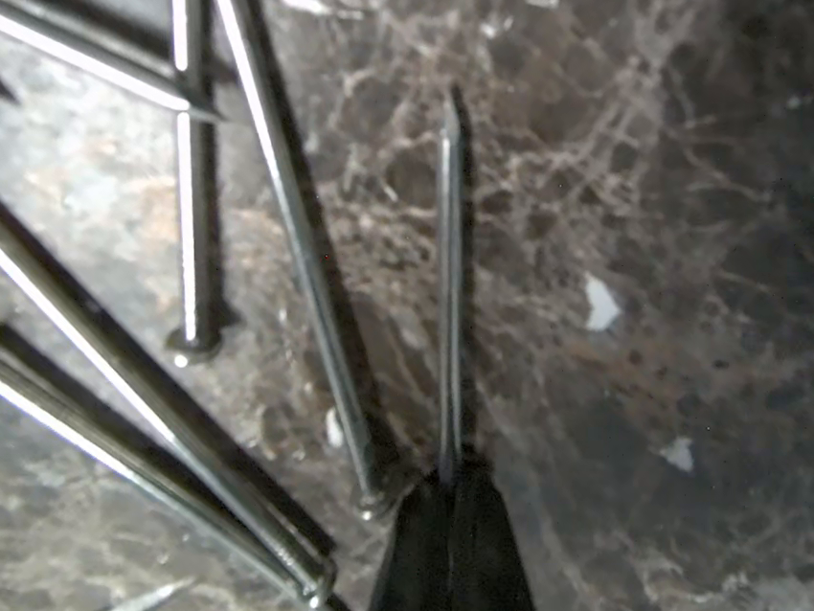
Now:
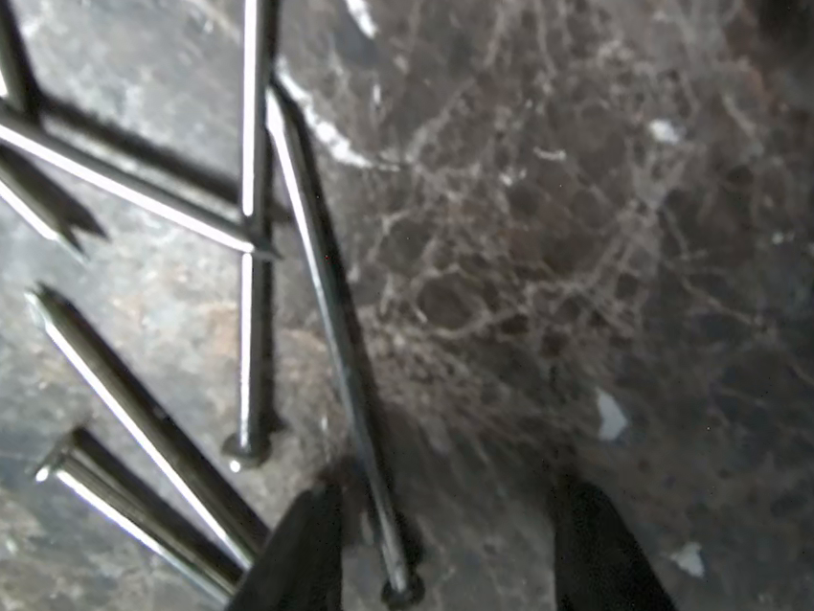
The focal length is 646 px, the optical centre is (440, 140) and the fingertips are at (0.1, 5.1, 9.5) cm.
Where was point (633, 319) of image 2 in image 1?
[629, 195]
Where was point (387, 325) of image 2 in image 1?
[351, 203]
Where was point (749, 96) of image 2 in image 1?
out of view
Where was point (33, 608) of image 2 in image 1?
out of view
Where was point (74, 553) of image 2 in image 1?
[7, 462]
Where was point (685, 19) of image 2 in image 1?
out of view
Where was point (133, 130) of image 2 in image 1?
out of view
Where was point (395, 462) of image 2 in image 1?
[363, 357]
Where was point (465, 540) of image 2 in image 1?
[442, 439]
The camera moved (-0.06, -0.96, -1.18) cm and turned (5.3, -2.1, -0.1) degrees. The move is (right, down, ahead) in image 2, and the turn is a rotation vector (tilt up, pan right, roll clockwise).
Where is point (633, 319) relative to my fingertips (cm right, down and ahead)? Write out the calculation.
Match in image 1: (629, 195)
Lens distortion: small, but non-square pixels can throw off triangulation
Estimated depth ≈ 9.1 cm
Right of the camera = (x − centre x) × depth / focal length = (633 − 440) × 9.1 / 646 = 2.7 cm
Down from the camera = (y − centre y) × depth / focal length = (319 − 140) × 9.1 / 646 = 2.5 cm
From the fingertips = (right, down, depth) − fingertips = (2.7, 2.5, 9.1) − (0.1, 5.1, 9.5) = (2.6, -2.6, -0.4) cm
Would the fingertips close on that exact spot? no
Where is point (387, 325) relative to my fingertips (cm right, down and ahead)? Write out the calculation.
Match in image 1: (351, 203)
Lens distortion: small, but non-square pixels can throw off triangulation
Estimated depth ≈ 9.0 cm
Right of the camera ≈ -0.7 cm
Down from the camera ≈ 2.4 cm
From the fingertips = (right, down, depth) − fingertips = (-0.7, 2.4, 9.0) − (0.1, 5.1, 9.5) = (-0.8, -2.7, -0.5) cm
Would the fingertips close on that exact spot? no
